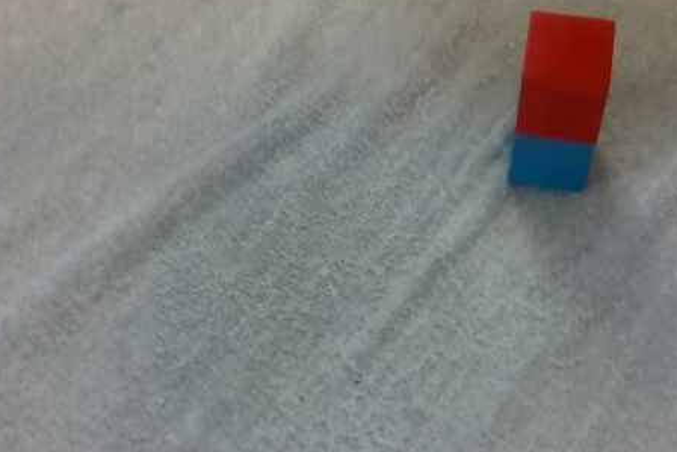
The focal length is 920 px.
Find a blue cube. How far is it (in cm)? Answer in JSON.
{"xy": [550, 160], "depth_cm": 44.7}
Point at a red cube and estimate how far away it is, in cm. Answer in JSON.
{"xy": [568, 76], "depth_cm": 40.7}
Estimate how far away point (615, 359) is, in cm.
41.2
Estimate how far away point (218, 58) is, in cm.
50.2
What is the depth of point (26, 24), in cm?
51.2
